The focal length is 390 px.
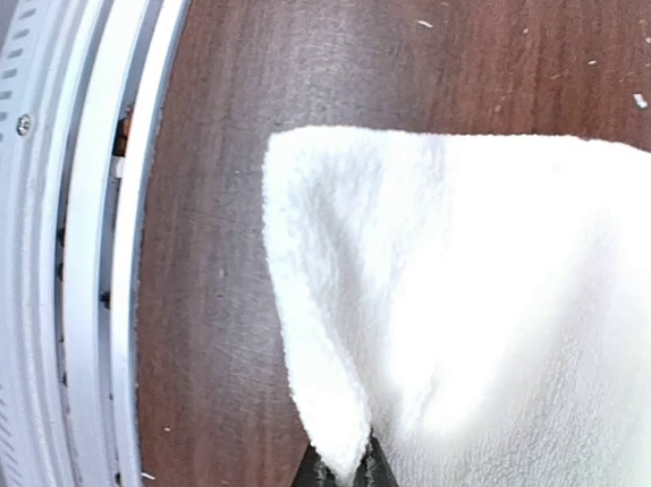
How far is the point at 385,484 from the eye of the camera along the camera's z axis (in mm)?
67

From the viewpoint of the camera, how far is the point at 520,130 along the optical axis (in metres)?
0.10

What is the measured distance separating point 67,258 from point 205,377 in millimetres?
77

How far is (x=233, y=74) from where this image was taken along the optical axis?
0.374ft

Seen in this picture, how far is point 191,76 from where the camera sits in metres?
0.12

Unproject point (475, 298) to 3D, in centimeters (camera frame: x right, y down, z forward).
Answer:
(4.0, 1.4, 9.5)

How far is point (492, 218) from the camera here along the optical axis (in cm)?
9.4

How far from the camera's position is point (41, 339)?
14.0 centimetres

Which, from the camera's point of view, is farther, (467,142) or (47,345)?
(47,345)

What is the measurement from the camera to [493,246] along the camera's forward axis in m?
0.09

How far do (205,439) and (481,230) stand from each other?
11.7 cm

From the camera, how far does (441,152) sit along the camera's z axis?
0.314ft

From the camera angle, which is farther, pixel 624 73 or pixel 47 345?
pixel 47 345

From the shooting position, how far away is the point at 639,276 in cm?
9.0

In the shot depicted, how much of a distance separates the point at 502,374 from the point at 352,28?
0.364ft

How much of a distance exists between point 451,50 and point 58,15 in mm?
176

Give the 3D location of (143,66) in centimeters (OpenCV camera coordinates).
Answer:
(-6.8, -6.6, 12.2)

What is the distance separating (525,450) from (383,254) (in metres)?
0.08

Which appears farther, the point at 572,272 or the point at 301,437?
the point at 301,437

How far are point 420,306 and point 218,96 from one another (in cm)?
8.9

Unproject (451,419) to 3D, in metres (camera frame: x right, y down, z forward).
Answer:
(0.035, 0.049, 0.096)
